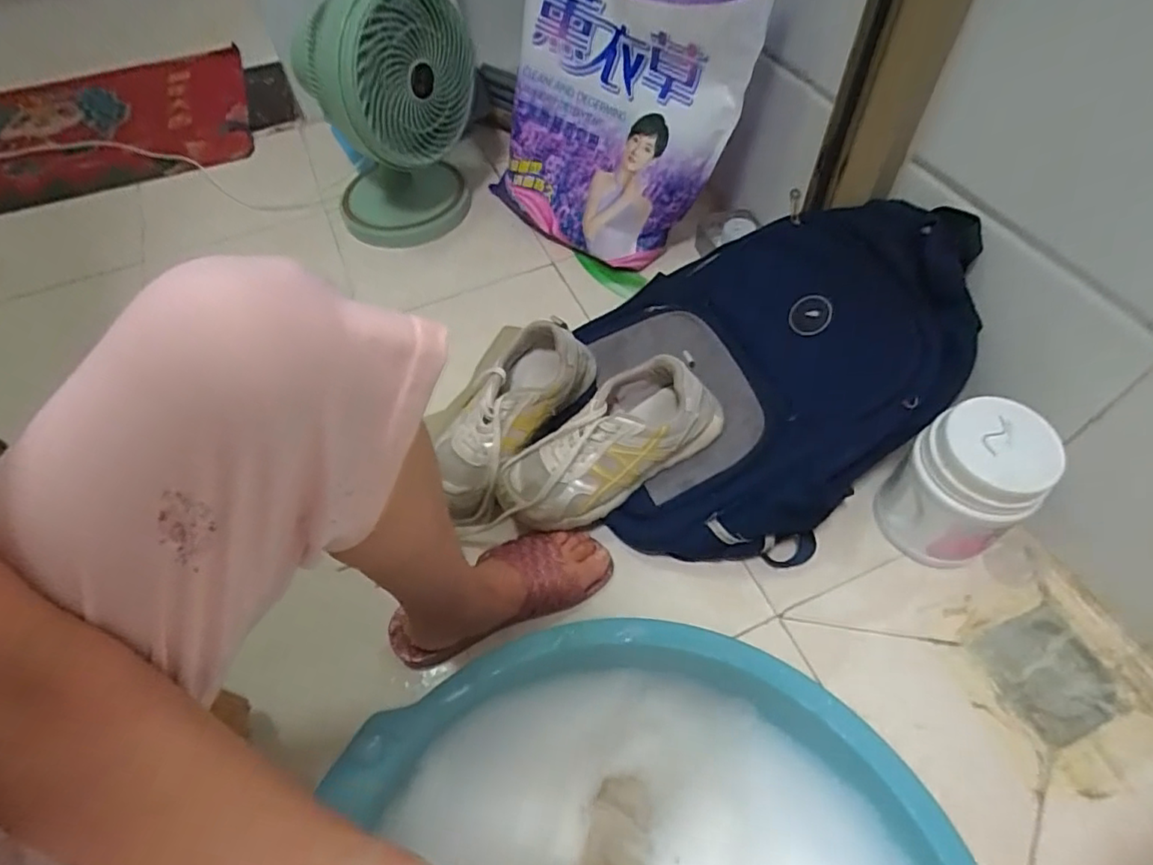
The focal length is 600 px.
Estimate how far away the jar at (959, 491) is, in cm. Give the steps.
Opposite edges: (896, 548), (1043, 417)
Physical size across the view: about 19.3 cm
Size in pixels = sqrt((1043 - 896)^2 + (548 - 417)^2) = 197 px
Distance from the camera = focal length * physical size / size in pixels = 600 * 19.3 / 197 = 58.8 cm
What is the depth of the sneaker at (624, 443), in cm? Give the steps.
Opposite edges: (504, 513), (700, 379)
Physical size across the view: about 25.2 cm
Size in pixels = sqrt((700 - 504)^2 + (513 - 379)^2) = 237 px
Distance from the camera = focal length * physical size / size in pixels = 600 * 25.2 / 237 = 63.8 cm
